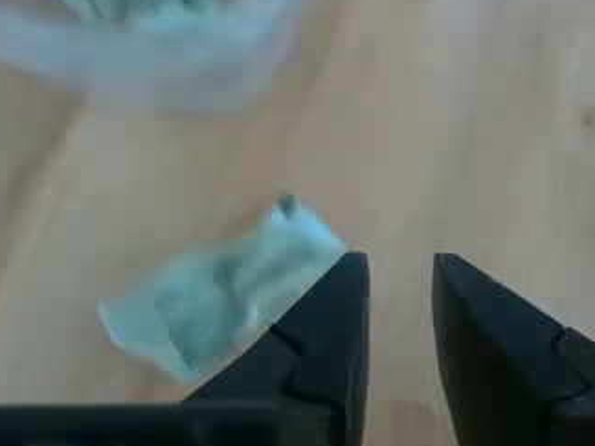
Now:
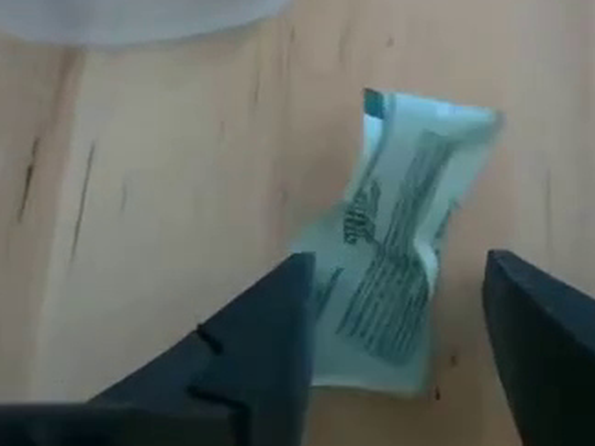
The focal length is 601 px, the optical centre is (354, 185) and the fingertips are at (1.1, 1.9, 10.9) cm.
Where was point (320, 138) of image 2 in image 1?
[244, 206]
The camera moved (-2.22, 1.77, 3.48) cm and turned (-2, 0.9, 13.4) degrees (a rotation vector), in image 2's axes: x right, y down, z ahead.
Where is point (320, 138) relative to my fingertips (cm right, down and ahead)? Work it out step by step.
In image 1: (244, 206)
Lens distortion: small
Corrected for the turn = (244, 206) rotated by (2, -0.9, -13.4) degrees = (240, 211)
Parallax in x = 240 - 320 = -80 px
Pixels from centre = 240 - 354 = -114 px
Depth = (focal length × move right - pixels from centre × move ahead) / parallax = (601 × (-2.22) - (-114) × 3.48) / (-80) = (-1334.22 - (-396.72)) / (-80) = -937.5 / (-80) = 11.7 cm
Right of the camera = (x - centre x) × depth / focal length = (320 - 354) × 11.7 / 601 = -0.7 cm
Down from the camera = (y - centre y) × depth / focal length = (138 - 185) × 11.7 / 601 = -0.9 cm
From the fingertips = (right, down, depth) - fingertips = (-0.7, -0.9, 11.7) - (1.1, 1.9, 10.9) = (-1.8, -2.8, 0.8) cm
Would the fingertips close on that exact spot? no
